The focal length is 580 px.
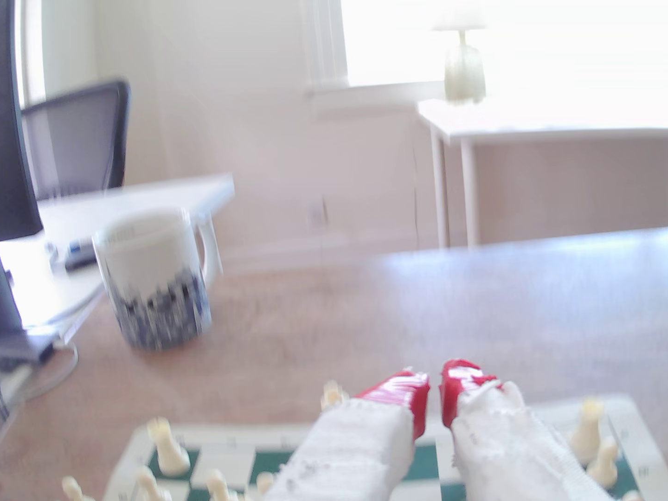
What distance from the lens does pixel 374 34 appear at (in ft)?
7.251

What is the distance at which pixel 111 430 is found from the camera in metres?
0.365

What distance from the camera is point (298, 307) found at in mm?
522

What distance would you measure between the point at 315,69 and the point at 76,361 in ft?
6.559

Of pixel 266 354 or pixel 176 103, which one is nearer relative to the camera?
pixel 266 354

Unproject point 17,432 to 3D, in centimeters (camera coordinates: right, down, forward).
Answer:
(-26.0, 14.2, 36.0)

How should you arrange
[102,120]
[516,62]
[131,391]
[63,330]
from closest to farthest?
1. [131,391]
2. [63,330]
3. [102,120]
4. [516,62]

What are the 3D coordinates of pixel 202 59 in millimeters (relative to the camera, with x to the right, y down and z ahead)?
(-581, -821, 2267)

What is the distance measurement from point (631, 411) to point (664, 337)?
10.8 cm

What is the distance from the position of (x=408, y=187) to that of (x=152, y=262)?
2043 mm

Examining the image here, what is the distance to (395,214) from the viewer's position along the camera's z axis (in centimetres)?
246.7

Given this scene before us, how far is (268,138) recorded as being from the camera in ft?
7.810

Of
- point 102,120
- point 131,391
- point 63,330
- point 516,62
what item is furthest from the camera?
point 516,62

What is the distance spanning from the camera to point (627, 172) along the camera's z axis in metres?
2.215

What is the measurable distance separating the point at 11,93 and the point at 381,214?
6.927 ft

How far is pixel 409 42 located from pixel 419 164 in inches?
20.90

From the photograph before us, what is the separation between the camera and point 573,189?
2.267 meters

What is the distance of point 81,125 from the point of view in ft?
4.121

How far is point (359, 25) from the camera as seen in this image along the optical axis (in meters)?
2.199

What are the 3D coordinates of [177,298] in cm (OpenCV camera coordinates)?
(-13.4, 4.0, 46.9)

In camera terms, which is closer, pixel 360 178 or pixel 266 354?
pixel 266 354

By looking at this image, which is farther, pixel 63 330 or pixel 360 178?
pixel 360 178

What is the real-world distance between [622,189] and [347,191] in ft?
3.996
